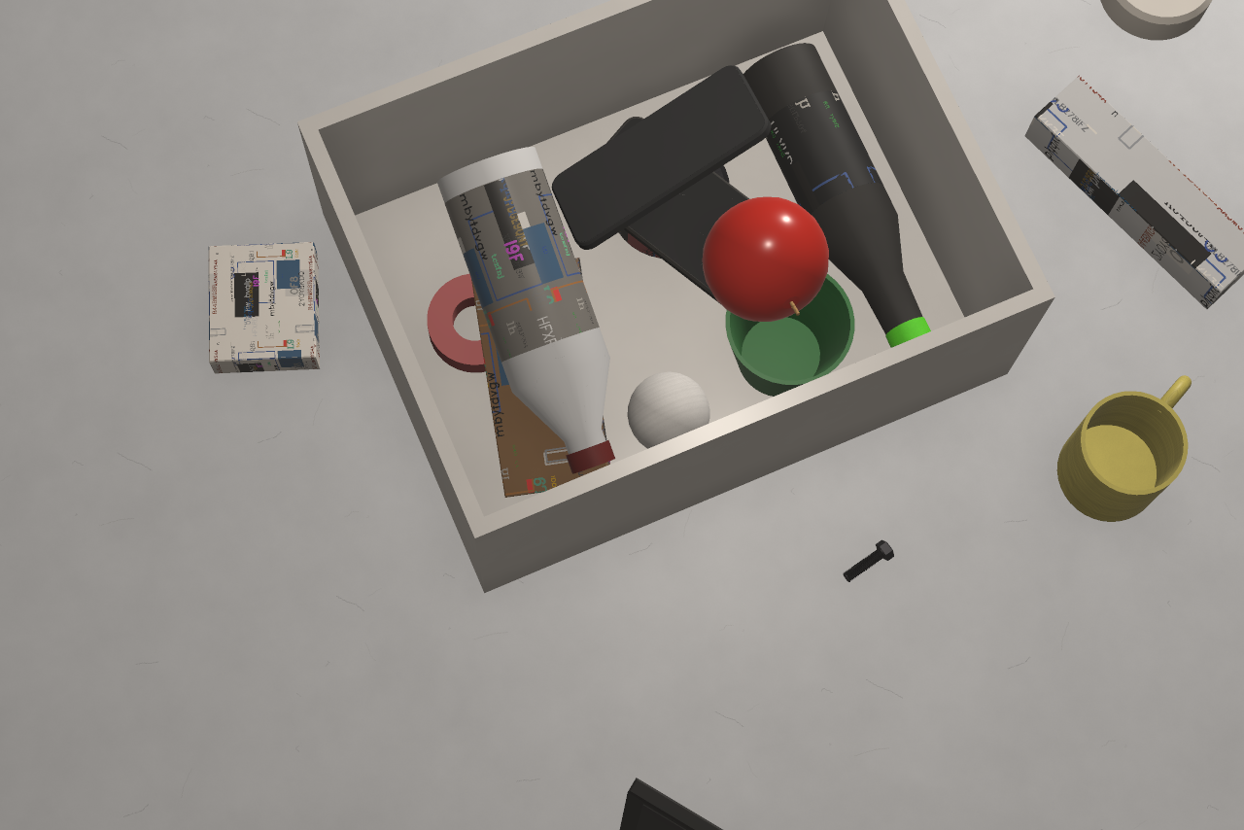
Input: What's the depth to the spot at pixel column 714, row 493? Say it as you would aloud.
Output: one hundred sixty-two centimetres
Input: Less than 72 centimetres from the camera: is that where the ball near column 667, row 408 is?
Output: no
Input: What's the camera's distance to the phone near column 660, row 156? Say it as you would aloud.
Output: one hundred fifty-six centimetres
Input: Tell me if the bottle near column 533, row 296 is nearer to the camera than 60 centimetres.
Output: no
